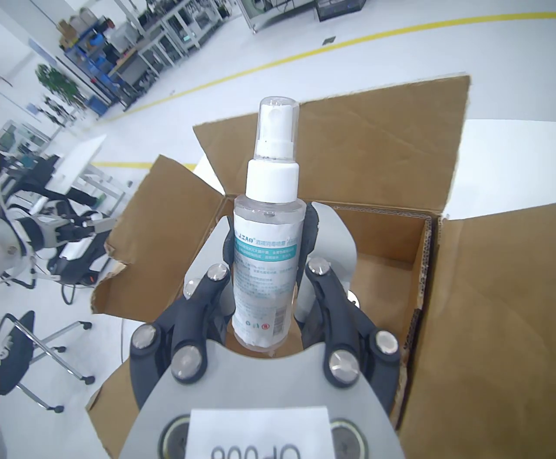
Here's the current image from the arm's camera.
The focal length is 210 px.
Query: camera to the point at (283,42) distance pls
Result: About 2365 millimeters.
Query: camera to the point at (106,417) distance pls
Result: About 214 millimeters.
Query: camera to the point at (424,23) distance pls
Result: About 1441 millimeters.
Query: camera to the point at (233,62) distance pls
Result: About 2809 millimeters.
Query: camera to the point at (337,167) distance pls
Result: About 223 millimeters.
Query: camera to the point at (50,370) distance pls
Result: About 1603 millimeters.
